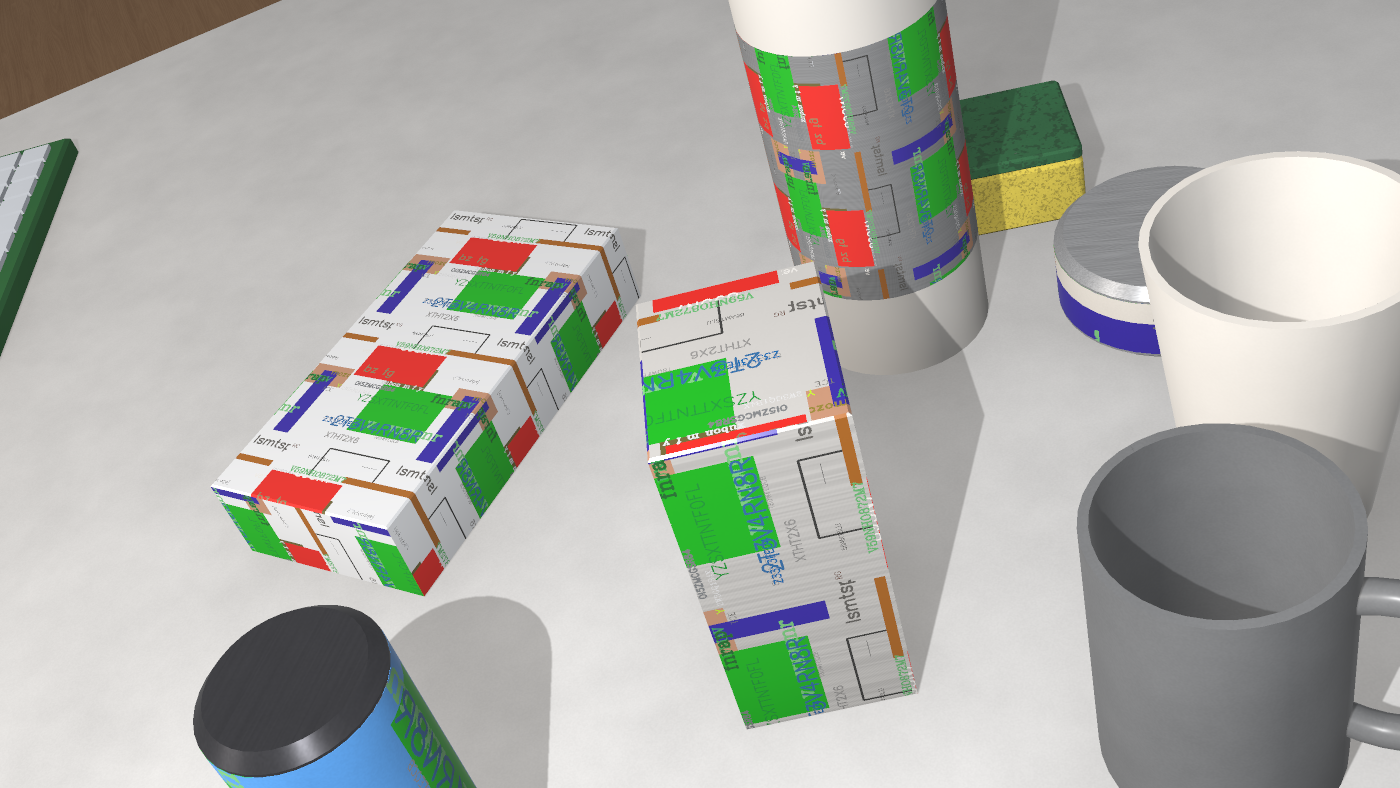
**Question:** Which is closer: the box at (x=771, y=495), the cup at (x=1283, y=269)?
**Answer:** box

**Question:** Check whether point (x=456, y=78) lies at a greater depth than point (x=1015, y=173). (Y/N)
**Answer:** Y.

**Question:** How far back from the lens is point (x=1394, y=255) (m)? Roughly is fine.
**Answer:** 0.47

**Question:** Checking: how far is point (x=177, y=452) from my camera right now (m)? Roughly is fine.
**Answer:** 0.69

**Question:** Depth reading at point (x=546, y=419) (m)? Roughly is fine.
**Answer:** 0.64

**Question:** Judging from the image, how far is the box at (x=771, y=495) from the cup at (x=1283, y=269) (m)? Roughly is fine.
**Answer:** 0.20

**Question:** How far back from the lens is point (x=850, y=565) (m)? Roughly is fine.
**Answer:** 0.45

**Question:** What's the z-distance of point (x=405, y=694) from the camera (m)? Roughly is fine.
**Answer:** 0.39

